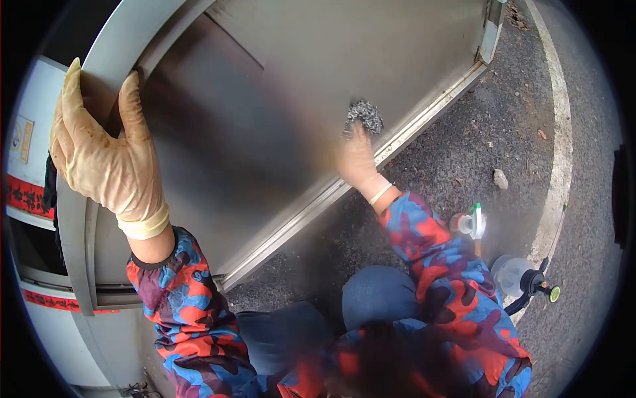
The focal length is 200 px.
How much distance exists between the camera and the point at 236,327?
10.54 inches

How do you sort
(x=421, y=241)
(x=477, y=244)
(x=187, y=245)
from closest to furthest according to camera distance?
(x=187, y=245) → (x=421, y=241) → (x=477, y=244)

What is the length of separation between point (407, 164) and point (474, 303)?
24.59 inches

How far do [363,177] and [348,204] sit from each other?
40.6 cm

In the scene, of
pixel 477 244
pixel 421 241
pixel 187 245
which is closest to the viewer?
pixel 187 245

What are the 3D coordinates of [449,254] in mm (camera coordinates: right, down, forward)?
(210, 90, 264)

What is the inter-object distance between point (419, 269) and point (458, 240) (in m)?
0.087

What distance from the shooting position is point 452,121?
0.647 metres

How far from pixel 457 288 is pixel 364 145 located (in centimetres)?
29.3

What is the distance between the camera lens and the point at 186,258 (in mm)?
167

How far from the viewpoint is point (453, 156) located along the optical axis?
2.089 ft

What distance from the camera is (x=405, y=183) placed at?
701mm

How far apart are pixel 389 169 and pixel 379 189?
38.7cm

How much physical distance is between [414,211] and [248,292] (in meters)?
0.886

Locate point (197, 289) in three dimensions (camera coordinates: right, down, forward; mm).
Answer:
(-141, 108, 190)

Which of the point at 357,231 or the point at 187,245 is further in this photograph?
the point at 357,231

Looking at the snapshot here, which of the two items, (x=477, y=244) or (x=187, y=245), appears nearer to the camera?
(x=187, y=245)

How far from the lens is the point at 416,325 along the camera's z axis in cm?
18.2

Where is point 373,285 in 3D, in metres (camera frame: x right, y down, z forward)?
(0.087, 0.137, 0.285)

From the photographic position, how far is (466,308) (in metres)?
0.161

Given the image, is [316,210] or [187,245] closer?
[187,245]

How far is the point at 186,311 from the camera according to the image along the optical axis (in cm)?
18.1

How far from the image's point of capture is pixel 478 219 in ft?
1.386
